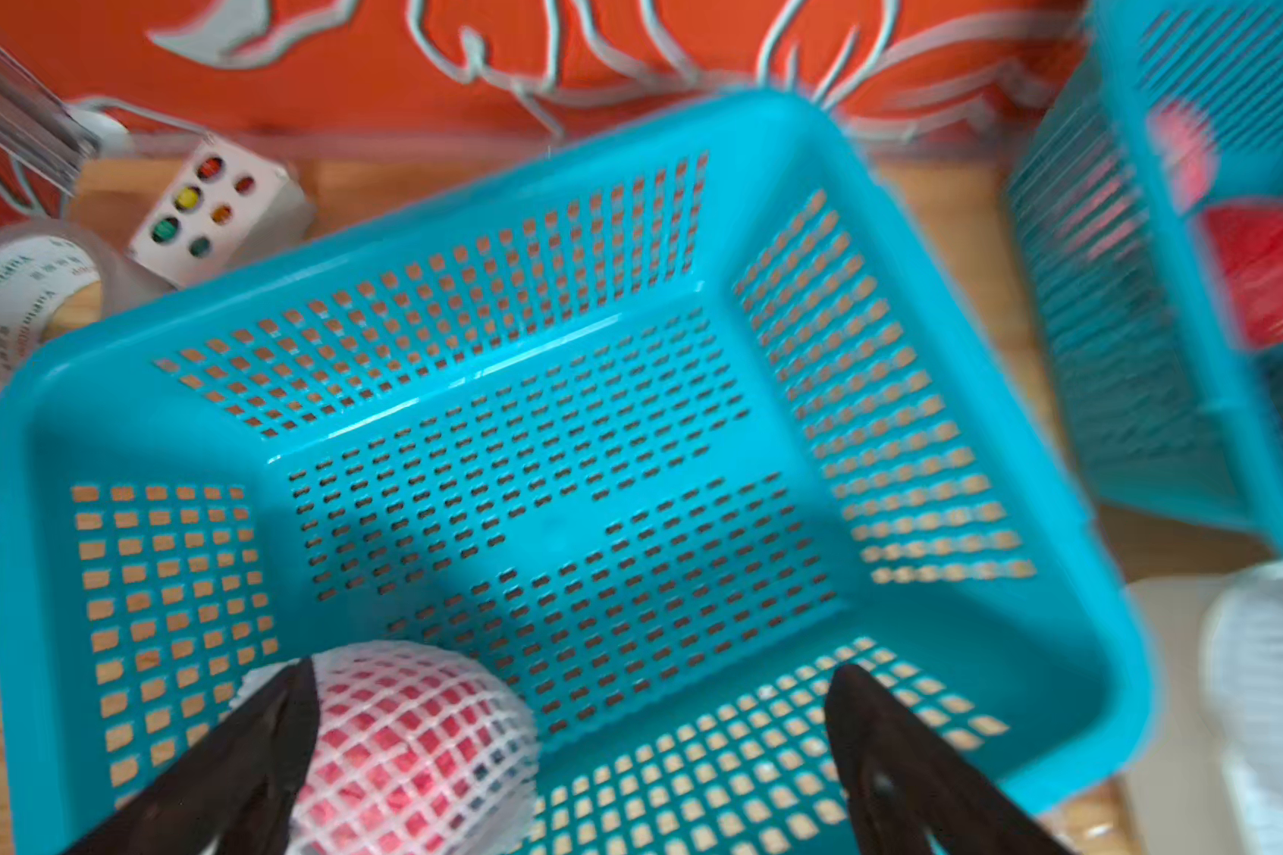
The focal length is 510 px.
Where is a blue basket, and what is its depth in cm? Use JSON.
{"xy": [391, 252], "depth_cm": 20.6}
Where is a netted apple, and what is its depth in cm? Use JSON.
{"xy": [421, 749], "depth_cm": 18.4}
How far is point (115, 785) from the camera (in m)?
0.18
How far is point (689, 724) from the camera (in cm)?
23.9
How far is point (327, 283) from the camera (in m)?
0.21
